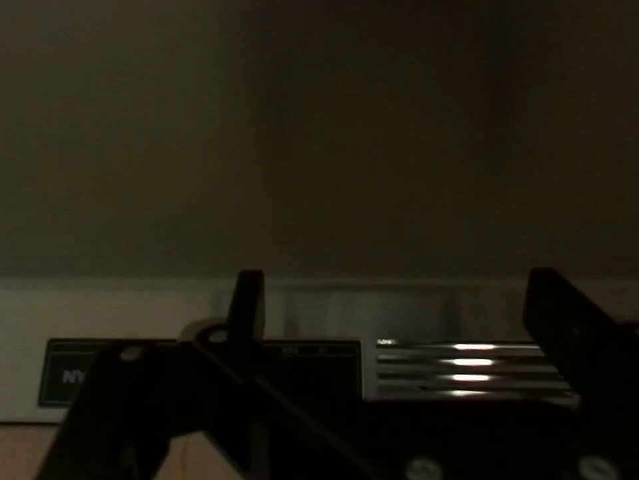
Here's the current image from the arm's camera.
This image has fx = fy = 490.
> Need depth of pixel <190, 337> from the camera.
4.5 inches
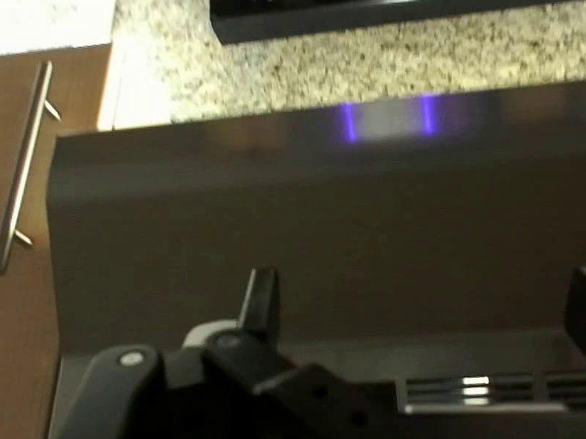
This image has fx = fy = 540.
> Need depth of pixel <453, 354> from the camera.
13.9 inches
